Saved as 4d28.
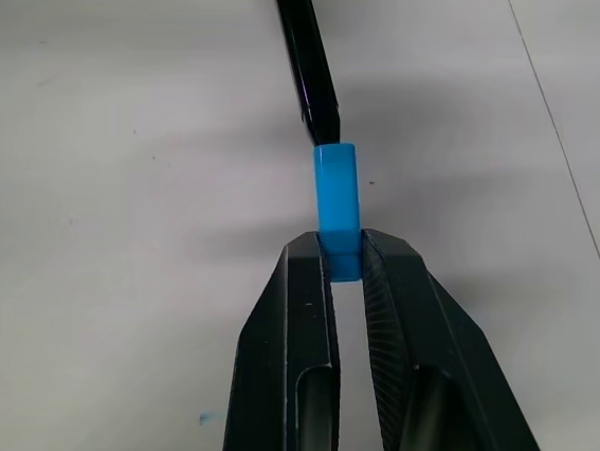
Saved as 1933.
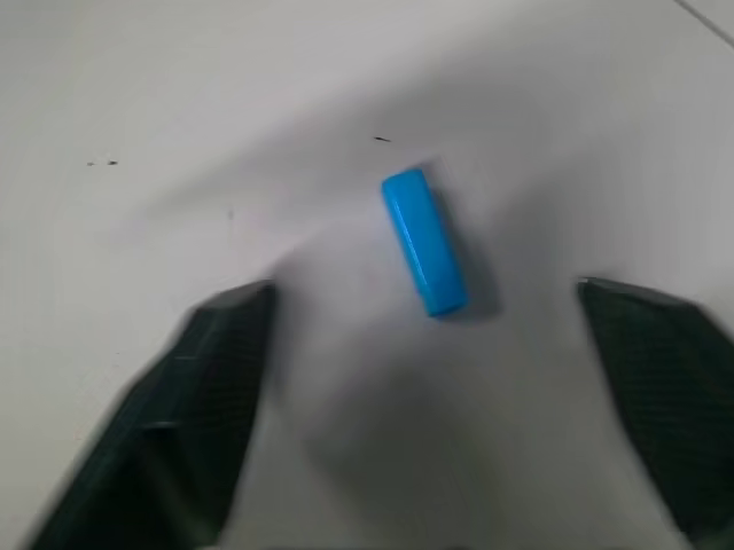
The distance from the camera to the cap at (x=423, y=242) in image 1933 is 101 millimeters.
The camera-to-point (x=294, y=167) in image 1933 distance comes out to 114 millimeters.
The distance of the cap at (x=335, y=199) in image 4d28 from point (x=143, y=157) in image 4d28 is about 108 millimeters.
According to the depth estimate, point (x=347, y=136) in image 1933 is 117 millimeters from the camera.
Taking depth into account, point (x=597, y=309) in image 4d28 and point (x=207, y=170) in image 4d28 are 197 millimeters apart.
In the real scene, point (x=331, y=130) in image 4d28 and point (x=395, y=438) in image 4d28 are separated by 74 millimeters, point to point.
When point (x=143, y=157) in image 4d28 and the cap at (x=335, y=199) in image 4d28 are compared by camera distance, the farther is point (x=143, y=157) in image 4d28.
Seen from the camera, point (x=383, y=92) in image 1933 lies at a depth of 121 millimeters.
